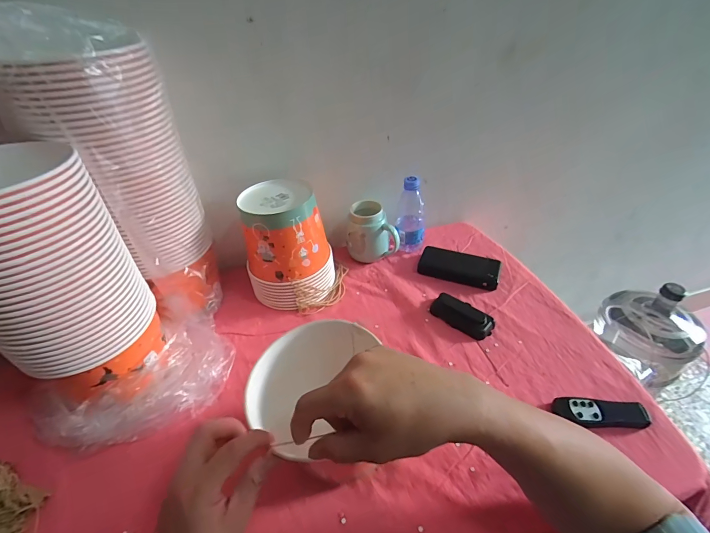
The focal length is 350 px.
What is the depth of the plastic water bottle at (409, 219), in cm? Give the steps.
Edges: (410, 176), (409, 253)
Actual size across the line of sight ~ 16.1 cm
Size in pixels = sqrt((410 - 409)**2 + (253 - 176)**2) = 77 px
Depth = focal length * actual size / size in pixels = 350 * 16.1 / 77 = 73.2 cm
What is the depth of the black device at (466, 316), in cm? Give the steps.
Edges: (433, 301), (491, 332)
Actual size across the line of sight ~ 11.6 cm
Size in pixels = sqrt((491 - 433)**2 + (332 - 301)**2) = 66 px
Depth = focal length * actual size / size in pixels = 350 * 11.6 / 66 = 61.5 cm
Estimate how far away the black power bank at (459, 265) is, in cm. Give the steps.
Edges: (420, 258), (499, 276)
Actual size across the line of sight ~ 16.2 cm
Size in pixels = sqrt((499 - 420)**2 + (276 - 258)**2) = 81 px
Depth = focal length * actual size / size in pixels = 350 * 16.2 / 81 = 70.0 cm
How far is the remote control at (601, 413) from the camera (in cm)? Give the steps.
Edges: (551, 410), (650, 418)
Actual size across the line of sight ~ 13.5 cm
Size in pixels = sqrt((650 - 551)**2 + (418 - 410)**2) = 99 px
Depth = focal length * actual size / size in pixels = 350 * 13.5 / 99 = 47.7 cm
